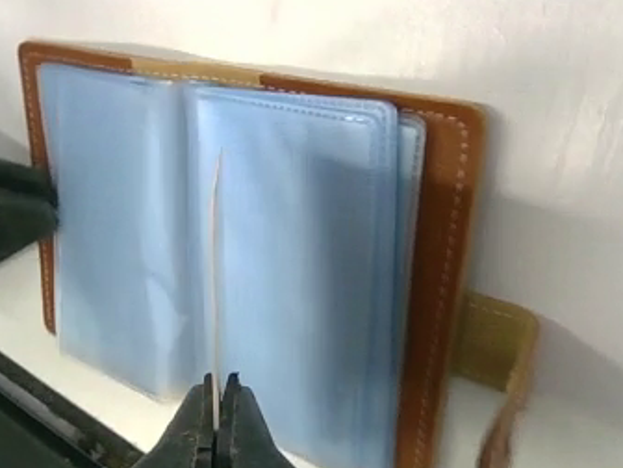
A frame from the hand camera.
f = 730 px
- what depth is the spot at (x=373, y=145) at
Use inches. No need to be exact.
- roughly 6 in
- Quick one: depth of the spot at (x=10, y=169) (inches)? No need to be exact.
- roughly 9 in
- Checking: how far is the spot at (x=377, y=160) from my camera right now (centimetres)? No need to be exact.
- roughly 16 cm
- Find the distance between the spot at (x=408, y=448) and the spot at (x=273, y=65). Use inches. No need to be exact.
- roughly 4 in
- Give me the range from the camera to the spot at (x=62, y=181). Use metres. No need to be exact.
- roughly 0.23 m
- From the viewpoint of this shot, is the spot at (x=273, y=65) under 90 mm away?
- no
